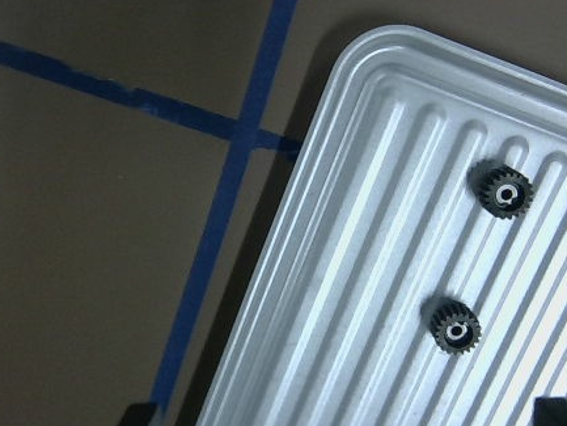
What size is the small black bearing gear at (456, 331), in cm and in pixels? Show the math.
Real size: about 2.3 cm
Edges: (443, 304), (466, 350)
Apparent size = sqrt((466 - 443)^2 + (350 - 304)^2) = 51 px
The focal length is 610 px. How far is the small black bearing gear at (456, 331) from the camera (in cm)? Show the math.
Distance from the camera = focal length * real size / apparent size = 610 * 2.3 / 51 = 27.5 cm
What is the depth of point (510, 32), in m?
0.26
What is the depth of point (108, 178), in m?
0.28
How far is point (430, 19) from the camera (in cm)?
26.0
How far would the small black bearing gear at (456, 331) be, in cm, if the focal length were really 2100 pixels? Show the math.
Distance from the camera = focal length * real size / apparent size = 2100 * 2.3 / 51 = 94.7 cm
